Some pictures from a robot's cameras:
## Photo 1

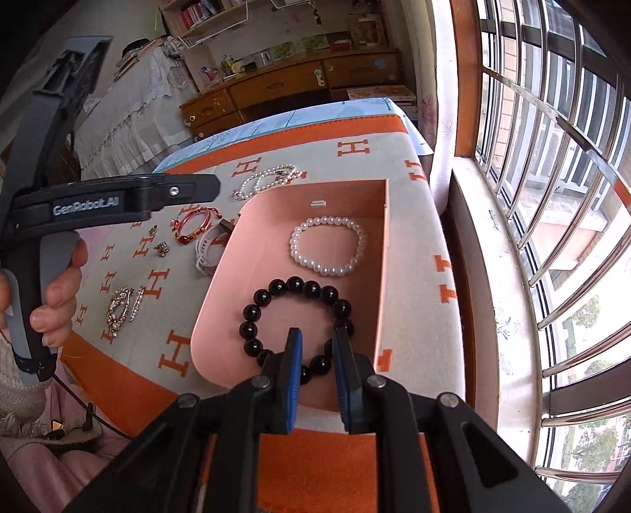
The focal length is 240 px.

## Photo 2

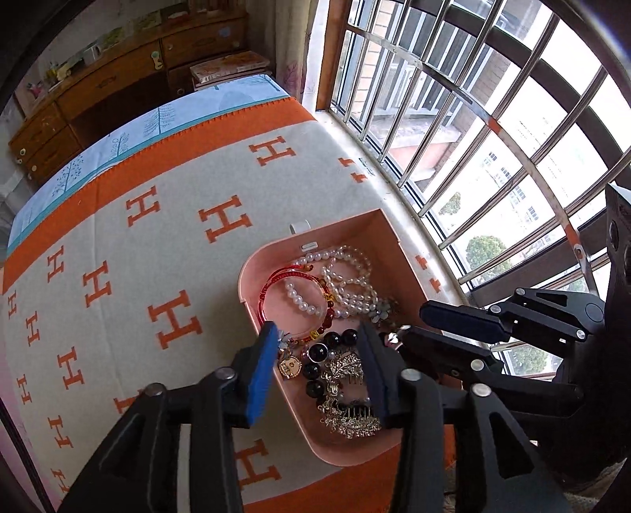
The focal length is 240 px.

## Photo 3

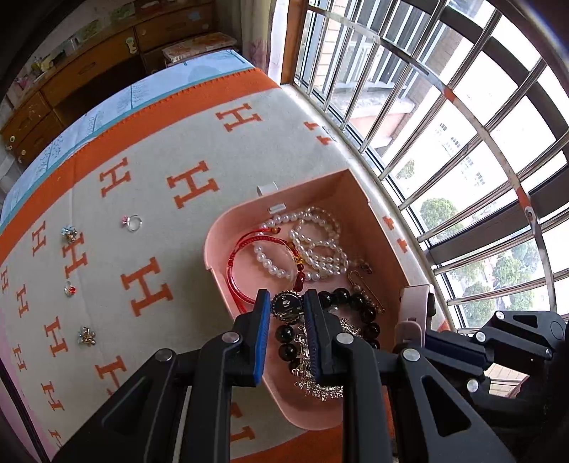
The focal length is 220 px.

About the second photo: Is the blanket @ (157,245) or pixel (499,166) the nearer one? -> The blanket @ (157,245).
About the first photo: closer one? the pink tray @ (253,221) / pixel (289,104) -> The pink tray @ (253,221).
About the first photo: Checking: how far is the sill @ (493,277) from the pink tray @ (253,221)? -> 59.9 cm.
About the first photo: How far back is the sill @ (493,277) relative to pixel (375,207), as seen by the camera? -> 29.5 cm.
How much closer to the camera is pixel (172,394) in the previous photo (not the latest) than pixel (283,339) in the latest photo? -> 9.4 cm.
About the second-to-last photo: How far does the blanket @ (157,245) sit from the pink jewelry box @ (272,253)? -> 13.7 cm.
